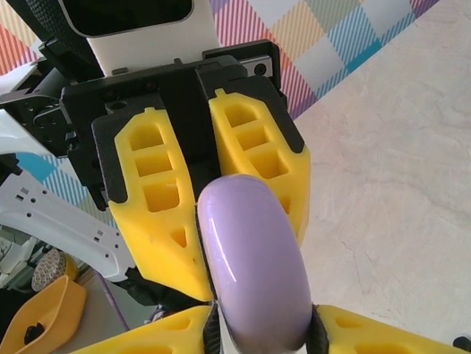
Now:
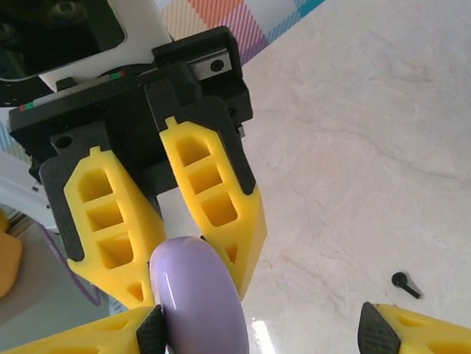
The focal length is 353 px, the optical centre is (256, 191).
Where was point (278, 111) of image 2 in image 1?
[326, 163]
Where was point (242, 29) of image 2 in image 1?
[291, 88]
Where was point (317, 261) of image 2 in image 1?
hidden
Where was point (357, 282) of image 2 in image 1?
hidden
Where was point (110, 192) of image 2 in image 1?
moved
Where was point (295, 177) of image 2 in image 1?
[343, 229]
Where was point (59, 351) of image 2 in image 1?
on the gripper
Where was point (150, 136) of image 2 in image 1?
moved
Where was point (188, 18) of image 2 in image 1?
hidden
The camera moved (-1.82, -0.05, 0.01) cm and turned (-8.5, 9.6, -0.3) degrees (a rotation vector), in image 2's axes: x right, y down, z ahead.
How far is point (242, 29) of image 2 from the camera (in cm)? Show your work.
Same point in image 1: (291, 88)
Lens distortion: small
Without the rotation = (291, 88) rotated by (8.5, -9.6, 0.3) degrees = (233, 28)
Parallax in x = 233 − 242 = -9 px, too small to triangulate
Depth ≈ 73.0 cm
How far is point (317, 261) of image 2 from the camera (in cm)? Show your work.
Same point in image 1: hidden, so can't triangulate
Depth ≈ 43.3 cm
